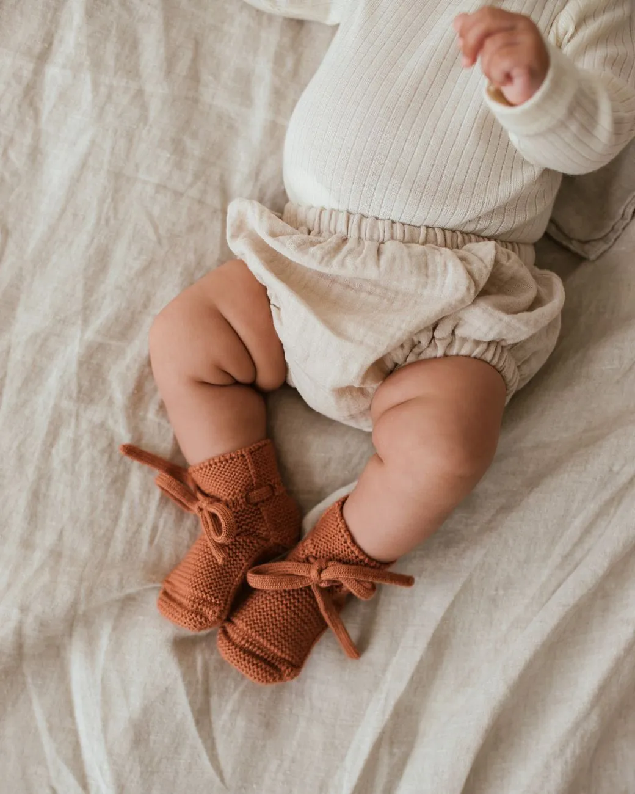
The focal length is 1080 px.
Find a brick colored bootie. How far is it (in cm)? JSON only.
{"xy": [300, 602], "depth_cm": 65.8}
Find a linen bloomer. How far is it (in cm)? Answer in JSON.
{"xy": [391, 299], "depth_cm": 62.9}
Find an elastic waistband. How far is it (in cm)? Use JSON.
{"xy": [388, 229], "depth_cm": 63.5}
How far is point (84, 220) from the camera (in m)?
0.71
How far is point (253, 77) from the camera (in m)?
0.73
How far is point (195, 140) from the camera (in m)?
0.72
